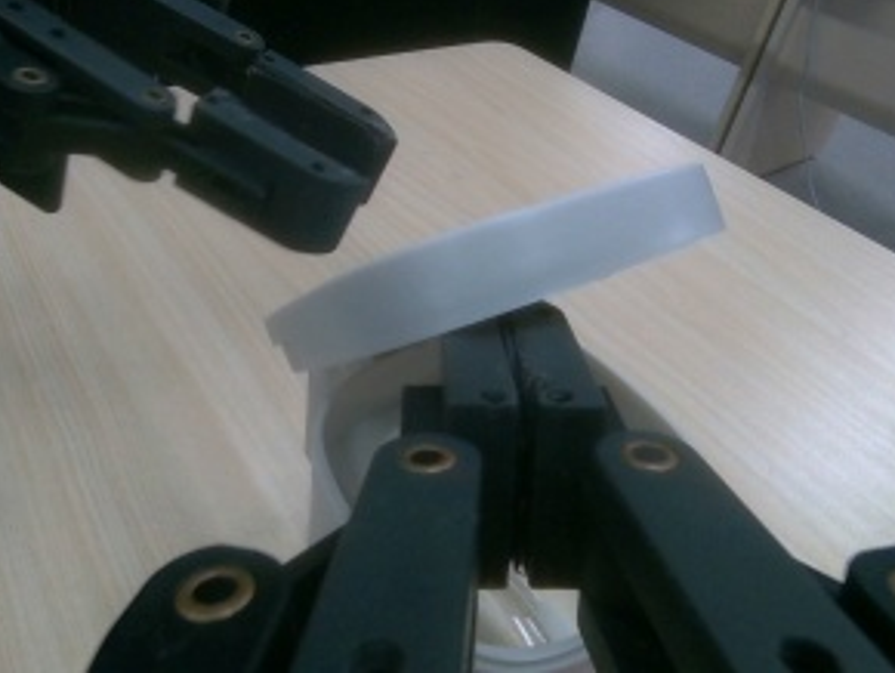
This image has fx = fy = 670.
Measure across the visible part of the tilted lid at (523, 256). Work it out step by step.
True size ≈ 7.9 cm
Endpoints: (276, 342), (711, 191)
Size in the image = √((711 - 276)² + (342 - 191)²) = 460 px
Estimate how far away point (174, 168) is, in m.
0.150
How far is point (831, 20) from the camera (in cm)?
143.7
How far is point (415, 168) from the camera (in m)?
0.423
